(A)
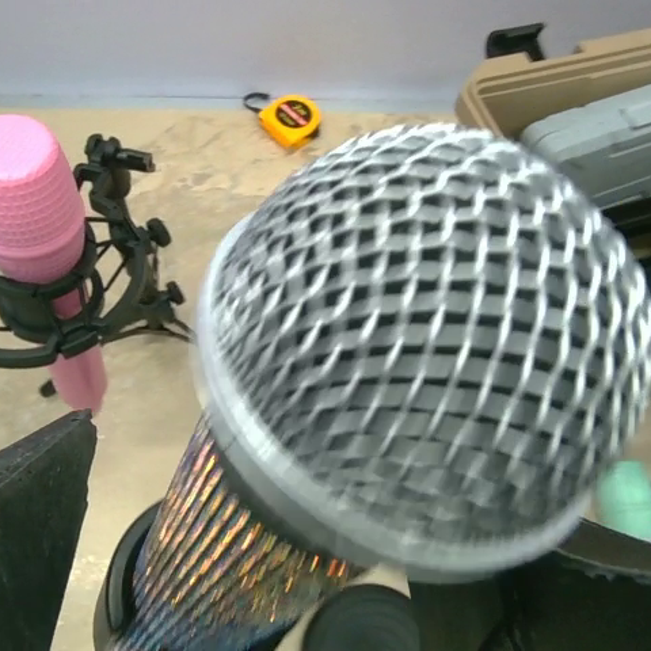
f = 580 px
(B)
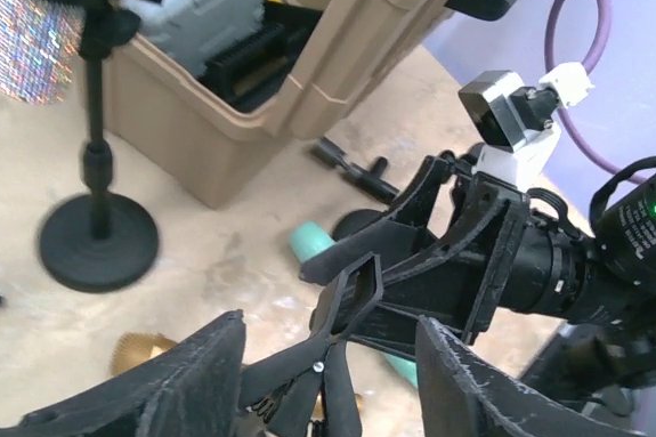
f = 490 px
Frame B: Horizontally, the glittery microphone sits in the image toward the left.
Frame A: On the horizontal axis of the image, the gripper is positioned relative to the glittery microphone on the left.
